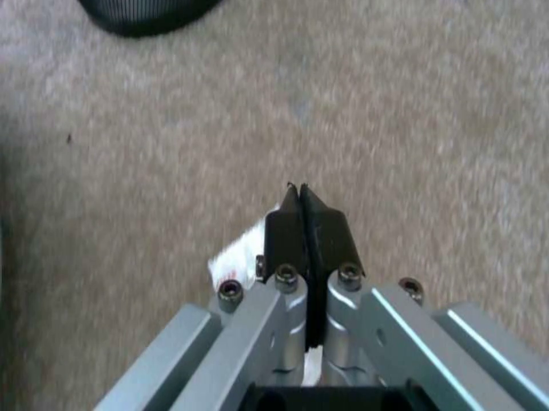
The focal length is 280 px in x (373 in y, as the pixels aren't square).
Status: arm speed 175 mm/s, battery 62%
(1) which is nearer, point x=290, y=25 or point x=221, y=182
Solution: Point x=221, y=182.
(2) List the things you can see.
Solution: A metal gripper with black fingertips, a crumpled white item with red marks, a beige carpet and part of a dark ribbed object.
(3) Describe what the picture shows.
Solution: A gripper with silver arms and closed black fingertips points down over a beige carpet, with a white crumpled item beside its fingers and a dark ribbed object at the top edge.
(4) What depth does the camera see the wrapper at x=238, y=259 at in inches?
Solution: Approx. 6.1 inches.
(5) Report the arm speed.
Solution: 175 mm/s
